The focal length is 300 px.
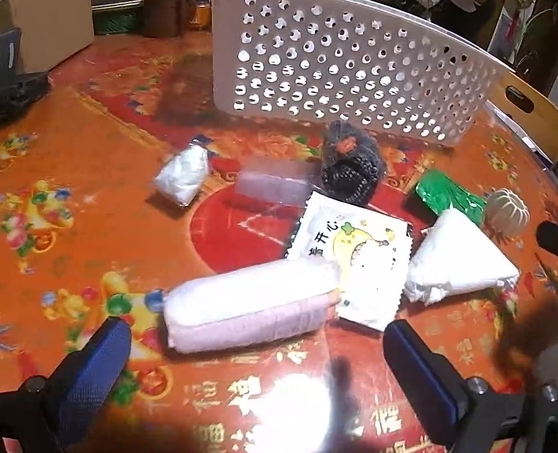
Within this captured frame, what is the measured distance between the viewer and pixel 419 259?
0.516 ft

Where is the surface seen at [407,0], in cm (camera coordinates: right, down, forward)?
(48.8, -82.0, 79.6)

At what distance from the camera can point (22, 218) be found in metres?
0.150

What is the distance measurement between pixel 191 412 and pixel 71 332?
2.80 inches

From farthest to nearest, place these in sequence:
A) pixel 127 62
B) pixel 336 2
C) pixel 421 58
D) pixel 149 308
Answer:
pixel 127 62 → pixel 421 58 → pixel 336 2 → pixel 149 308

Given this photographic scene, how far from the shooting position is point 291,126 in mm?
265

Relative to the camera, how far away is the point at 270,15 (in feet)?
0.572

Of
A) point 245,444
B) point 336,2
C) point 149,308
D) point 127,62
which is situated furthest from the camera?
point 127,62

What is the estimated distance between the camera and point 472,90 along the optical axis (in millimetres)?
228

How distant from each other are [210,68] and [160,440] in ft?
1.269

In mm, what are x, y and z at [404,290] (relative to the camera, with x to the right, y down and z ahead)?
(68, 34, 151)

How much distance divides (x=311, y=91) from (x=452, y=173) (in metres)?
0.167

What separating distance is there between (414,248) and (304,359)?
0.363 ft

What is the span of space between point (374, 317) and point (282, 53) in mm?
189

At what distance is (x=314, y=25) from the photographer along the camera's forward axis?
181 mm

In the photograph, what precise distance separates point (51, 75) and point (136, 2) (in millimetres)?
263

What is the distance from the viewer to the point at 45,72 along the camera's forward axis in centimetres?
26.5

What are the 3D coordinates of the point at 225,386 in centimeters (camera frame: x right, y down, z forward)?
(-2.3, 7.1, 11.8)

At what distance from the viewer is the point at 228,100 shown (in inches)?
9.20

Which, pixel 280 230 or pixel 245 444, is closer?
pixel 245 444

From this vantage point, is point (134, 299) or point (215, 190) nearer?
point (134, 299)

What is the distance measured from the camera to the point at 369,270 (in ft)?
0.499
